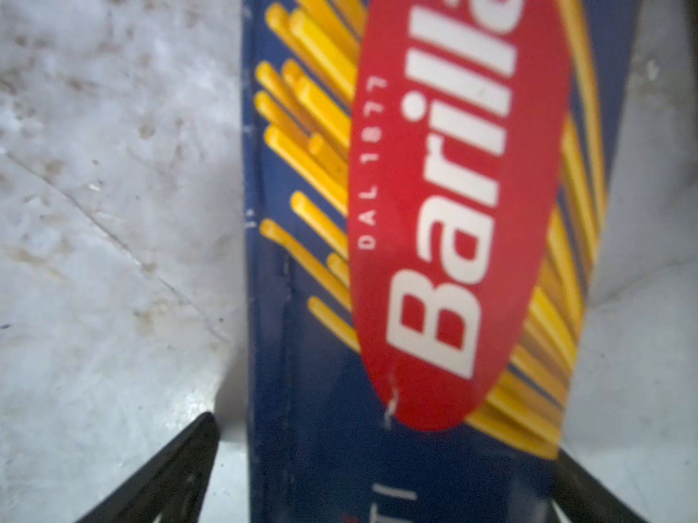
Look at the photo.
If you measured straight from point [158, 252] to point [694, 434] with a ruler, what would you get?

0.179 meters

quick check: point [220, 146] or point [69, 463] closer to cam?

point [220, 146]

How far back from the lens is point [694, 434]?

0.093 meters

